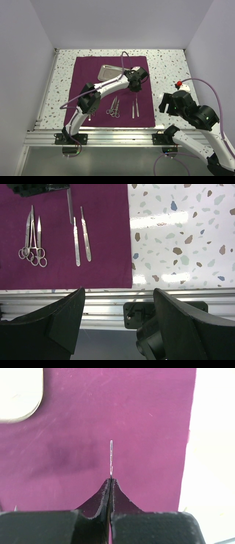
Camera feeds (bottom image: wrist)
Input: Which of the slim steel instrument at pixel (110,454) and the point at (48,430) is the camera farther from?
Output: The slim steel instrument at pixel (110,454).
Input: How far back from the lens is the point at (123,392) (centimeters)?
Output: 15.8 centimeters.
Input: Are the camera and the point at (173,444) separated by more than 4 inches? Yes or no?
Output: Yes.
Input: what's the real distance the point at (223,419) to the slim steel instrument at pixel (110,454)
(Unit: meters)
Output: 0.171 meters.
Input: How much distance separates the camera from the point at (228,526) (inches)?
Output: 12.8 inches.
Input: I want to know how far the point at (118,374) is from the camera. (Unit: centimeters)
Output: 15.0 centimeters.
